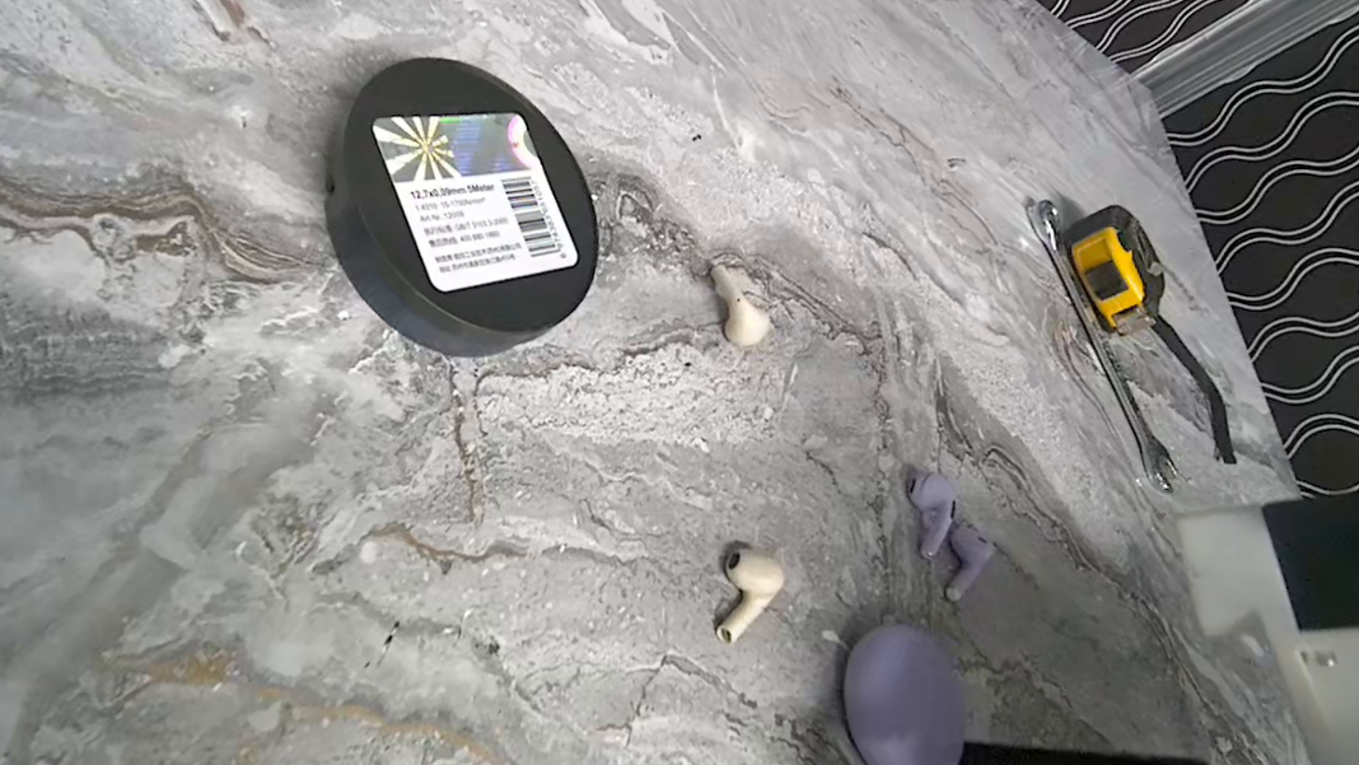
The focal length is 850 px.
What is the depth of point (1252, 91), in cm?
79.5
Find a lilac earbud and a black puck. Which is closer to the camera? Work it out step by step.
Lilac earbud: at (926, 486), depth ≈ 35.1 cm
Black puck: at (459, 195), depth ≈ 24.1 cm
Depths: 24.1 < 35.1
Closer to the camera: black puck
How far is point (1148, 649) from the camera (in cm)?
43.6
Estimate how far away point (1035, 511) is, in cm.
41.7
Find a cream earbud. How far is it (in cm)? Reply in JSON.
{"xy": [756, 572], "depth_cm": 27.4}
